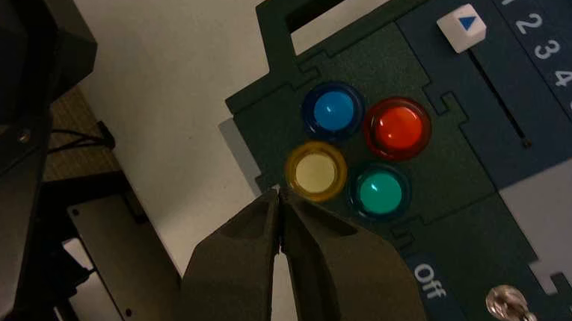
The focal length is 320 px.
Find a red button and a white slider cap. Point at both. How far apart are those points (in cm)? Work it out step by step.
Red button: pixel (398, 129), depth: about 15.5 cm
White slider cap: pixel (463, 28), depth: about 14.3 cm
Offset in the image plane: about 5.2 cm
Depth offset = 15.5 - 14.3 = 1.2 cm
Distance = sqrt(offset in the image plane^2 + depth offset^2) = sqrt(5.2^2 + 1.2^2) = 5.3 cm
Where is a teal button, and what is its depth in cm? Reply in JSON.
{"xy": [379, 192], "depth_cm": 15.7}
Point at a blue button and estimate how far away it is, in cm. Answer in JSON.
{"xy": [331, 110], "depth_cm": 16.1}
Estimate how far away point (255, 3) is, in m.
0.261
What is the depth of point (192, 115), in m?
0.278
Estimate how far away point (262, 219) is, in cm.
10.2
